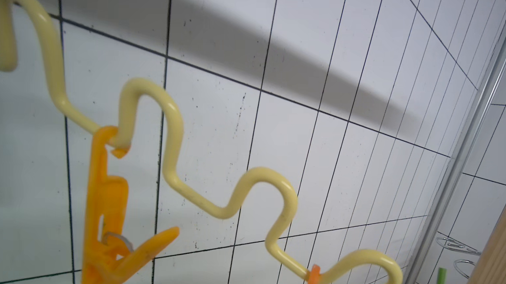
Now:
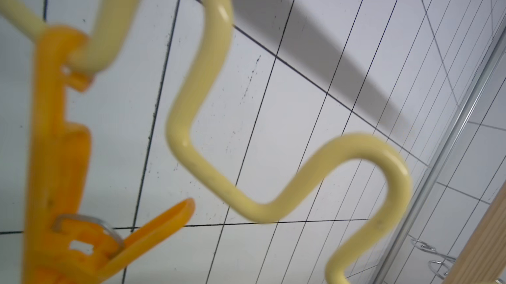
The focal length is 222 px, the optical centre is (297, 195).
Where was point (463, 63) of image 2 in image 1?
[474, 46]
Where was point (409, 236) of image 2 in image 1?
[438, 233]
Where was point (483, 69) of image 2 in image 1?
[502, 46]
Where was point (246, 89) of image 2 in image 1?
[237, 124]
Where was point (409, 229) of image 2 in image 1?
[437, 225]
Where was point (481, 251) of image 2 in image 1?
[505, 249]
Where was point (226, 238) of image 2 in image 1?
[238, 257]
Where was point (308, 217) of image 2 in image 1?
[319, 228]
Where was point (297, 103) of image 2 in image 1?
[289, 126]
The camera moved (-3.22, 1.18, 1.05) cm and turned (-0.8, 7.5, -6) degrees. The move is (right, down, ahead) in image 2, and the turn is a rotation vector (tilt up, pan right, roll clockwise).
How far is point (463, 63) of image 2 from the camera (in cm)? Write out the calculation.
Same point in image 1: (474, 46)
Lens distortion: small, but non-square pixels can throw off triangulation
Estimated depth: about 47.2 cm
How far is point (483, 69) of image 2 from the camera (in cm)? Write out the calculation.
Same point in image 1: (502, 46)
Lens distortion: small, but non-square pixels can throw off triangulation
Estimated depth: about 54.9 cm
